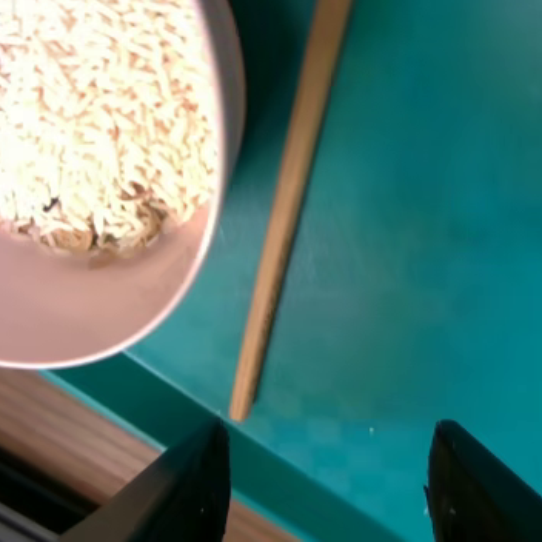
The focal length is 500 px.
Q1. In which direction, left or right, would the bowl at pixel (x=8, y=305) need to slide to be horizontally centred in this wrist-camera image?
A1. right

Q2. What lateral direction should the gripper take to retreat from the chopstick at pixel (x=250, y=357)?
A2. right

